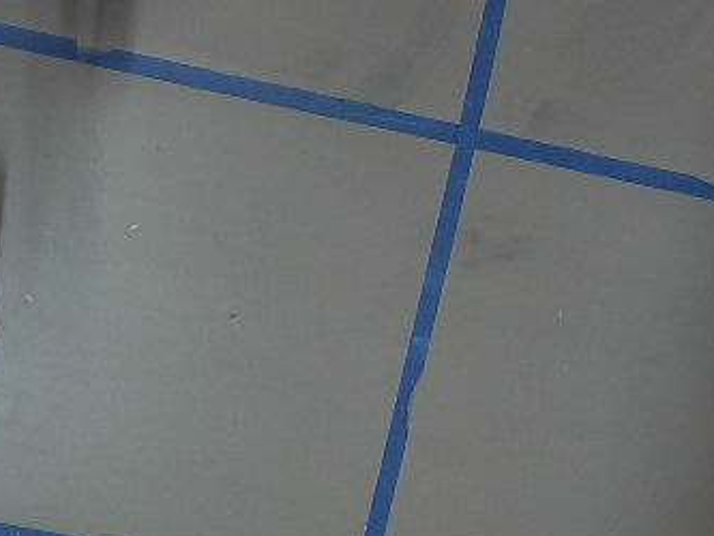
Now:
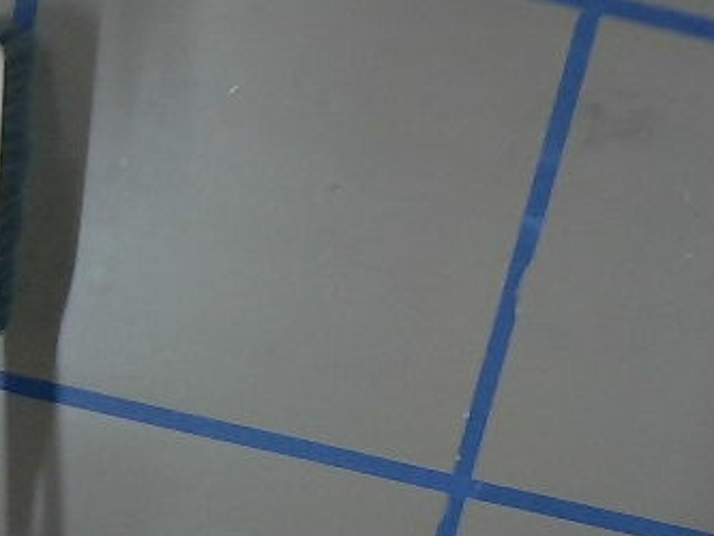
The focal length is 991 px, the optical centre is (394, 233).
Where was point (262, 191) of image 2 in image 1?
[164, 321]
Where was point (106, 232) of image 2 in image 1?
[13, 365]
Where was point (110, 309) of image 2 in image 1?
[17, 440]
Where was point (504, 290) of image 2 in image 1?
[398, 406]
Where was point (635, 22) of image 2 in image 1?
[506, 156]
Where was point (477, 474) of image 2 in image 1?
out of view
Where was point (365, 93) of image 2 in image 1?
[260, 226]
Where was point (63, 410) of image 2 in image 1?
out of view
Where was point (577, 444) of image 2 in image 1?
out of view
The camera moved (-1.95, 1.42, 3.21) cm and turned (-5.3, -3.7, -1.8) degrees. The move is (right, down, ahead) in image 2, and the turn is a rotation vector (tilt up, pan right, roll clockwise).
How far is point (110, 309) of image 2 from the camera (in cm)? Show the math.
Match in image 1: (17, 440)
Lens distortion: small
Without the rotation = (17, 440) rotated by (5.3, 3.7, 1.8) degrees = (89, 332)
Parallax in y = 332 - 309 = 23 px
Pixels from centre = 332 - 233 = 99 px
Depth = (focal length · move down - pixels from centre · move ahead) / parallax = (991 · 1.42 - 99 · 3.21) / 23 = (1407.22 - 317.79) / 23 = 1089.43 / 23 = 47.4 cm
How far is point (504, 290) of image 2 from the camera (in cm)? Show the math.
Match in image 1: (398, 406)
Lens distortion: small
Without the rotation = (398, 406) rotated by (5.3, 3.7, 1.8) degrees = (458, 314)
Parallax in x = 458 - 504 = -46 px
Pixels from centre = 458 - 394 = 64 px
Depth = (focal length · move right - pixels from centre · move ahead) / parallax = (991 · (-1.95) - 64 · 3.21) / (-46) = (-1932.45 - 205.44) / (-46) = -2137.89 / (-46) = 46.5 cm
